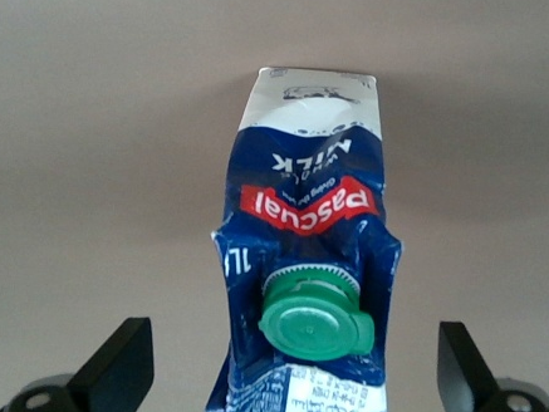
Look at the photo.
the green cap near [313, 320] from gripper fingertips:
1.0 inches
